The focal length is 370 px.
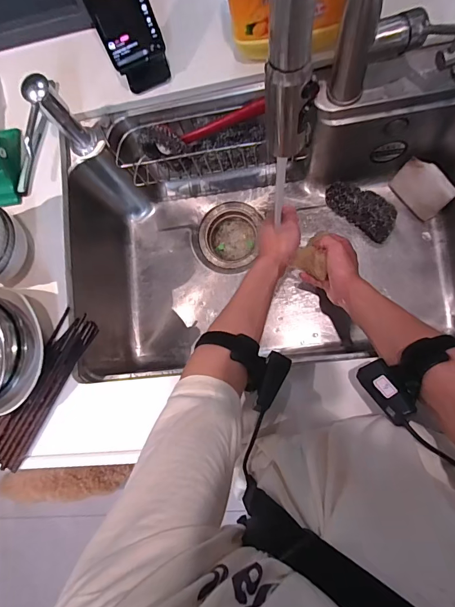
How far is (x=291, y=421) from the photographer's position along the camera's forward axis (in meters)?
0.483

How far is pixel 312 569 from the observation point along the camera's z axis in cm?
23.7

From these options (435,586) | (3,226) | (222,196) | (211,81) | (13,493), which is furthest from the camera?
(13,493)

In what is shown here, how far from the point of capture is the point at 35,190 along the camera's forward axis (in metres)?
0.605

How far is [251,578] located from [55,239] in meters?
0.531

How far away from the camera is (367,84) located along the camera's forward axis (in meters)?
0.554

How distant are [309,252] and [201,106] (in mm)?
286

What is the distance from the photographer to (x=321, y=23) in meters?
0.500

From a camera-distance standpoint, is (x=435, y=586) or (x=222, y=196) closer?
(x=435, y=586)

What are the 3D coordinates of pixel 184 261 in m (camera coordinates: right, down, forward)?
(-0.090, -0.086, 0.779)

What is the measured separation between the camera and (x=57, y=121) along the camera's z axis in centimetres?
55.3

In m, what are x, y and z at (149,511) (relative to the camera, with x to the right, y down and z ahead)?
(-0.052, 0.138, 0.237)

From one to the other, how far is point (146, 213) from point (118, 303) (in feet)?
0.695

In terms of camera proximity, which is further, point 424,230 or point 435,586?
point 424,230

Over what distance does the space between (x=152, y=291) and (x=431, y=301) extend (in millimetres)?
537

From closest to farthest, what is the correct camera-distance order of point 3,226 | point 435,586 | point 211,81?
1. point 435,586
2. point 3,226
3. point 211,81

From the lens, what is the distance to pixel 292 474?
358 mm

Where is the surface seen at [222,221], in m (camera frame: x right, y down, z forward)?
(-0.012, -0.179, 0.832)

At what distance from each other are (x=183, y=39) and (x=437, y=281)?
584 millimetres

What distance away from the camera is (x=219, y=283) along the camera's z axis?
2.520ft

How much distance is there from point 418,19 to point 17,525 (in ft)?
6.658

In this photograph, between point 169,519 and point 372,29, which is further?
point 372,29

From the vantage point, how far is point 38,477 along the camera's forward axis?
1120mm
